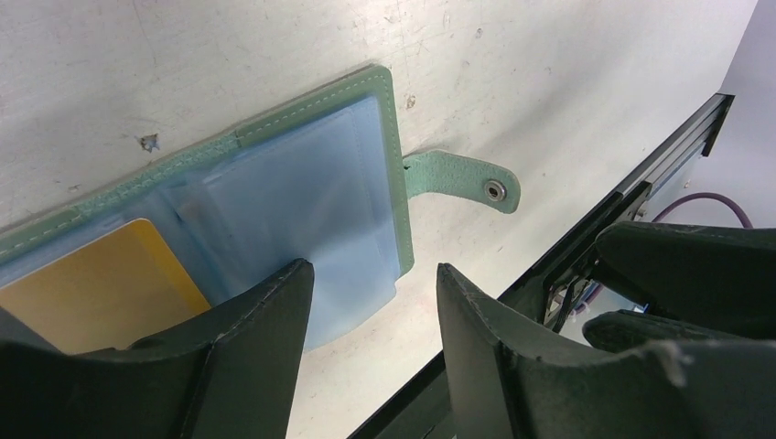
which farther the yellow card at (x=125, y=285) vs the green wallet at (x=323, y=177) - The green wallet
